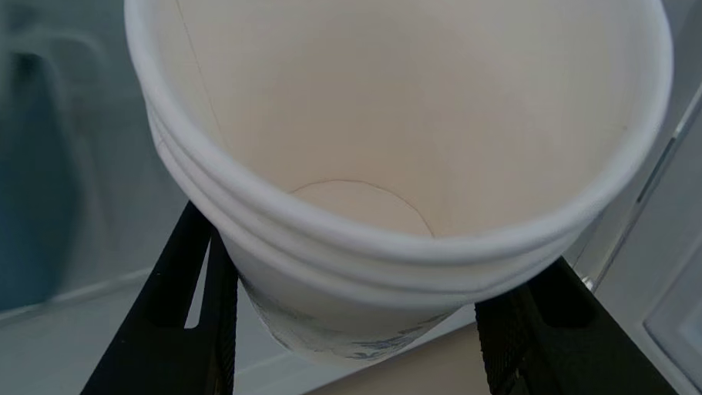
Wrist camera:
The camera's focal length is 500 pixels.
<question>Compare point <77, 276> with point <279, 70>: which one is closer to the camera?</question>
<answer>Point <279, 70></answer>
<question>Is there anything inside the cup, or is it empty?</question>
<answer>It looks empty, with its bare bottom visible.</answer>
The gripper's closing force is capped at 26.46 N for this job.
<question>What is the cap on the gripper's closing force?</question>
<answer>The closing force is capped at 26.46 N.</answer>
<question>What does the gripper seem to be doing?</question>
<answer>It seems to be gripping a paper cup, perhaps to pick it up or move it.</answer>
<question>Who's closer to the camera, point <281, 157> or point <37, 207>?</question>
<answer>Point <281, 157></answer>
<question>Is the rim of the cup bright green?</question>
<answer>No, the rim of the cup is white.</answer>
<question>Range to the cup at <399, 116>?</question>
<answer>0.15 m</answer>
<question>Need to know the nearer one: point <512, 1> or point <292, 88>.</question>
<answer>Point <512, 1></answer>
